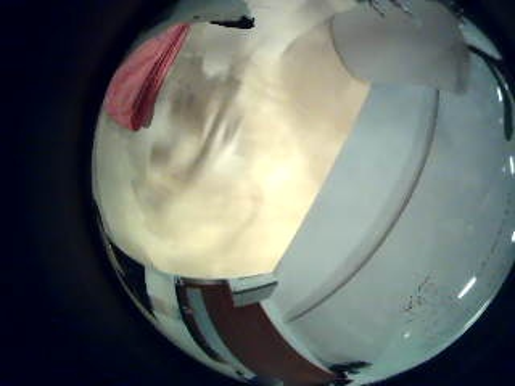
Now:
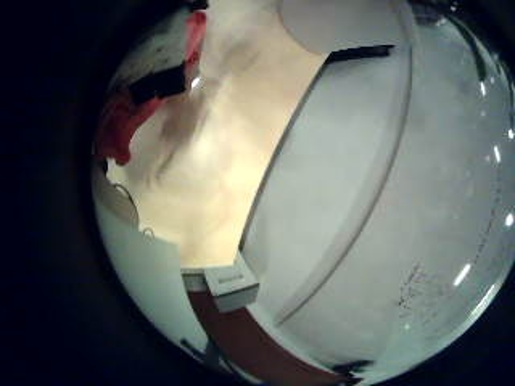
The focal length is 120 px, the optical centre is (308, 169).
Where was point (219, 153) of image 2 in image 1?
[282, 185]
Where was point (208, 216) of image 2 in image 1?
[263, 235]
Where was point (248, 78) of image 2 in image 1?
[310, 113]
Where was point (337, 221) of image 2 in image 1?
[361, 230]
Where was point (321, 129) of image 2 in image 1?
[349, 139]
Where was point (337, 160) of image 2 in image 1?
[364, 171]
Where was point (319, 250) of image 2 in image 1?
[341, 255]
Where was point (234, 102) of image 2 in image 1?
[297, 138]
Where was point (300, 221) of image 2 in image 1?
[324, 227]
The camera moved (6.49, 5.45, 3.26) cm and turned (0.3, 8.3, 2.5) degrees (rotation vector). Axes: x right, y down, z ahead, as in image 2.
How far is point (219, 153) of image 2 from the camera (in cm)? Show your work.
Match in image 1: (282, 185)
Lens distortion: too large to triangulate
Depth ≈ 15.7 cm
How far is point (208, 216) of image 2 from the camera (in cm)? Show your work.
Match in image 1: (263, 235)
Lens distortion: too large to triangulate
Depth ≈ 16.7 cm
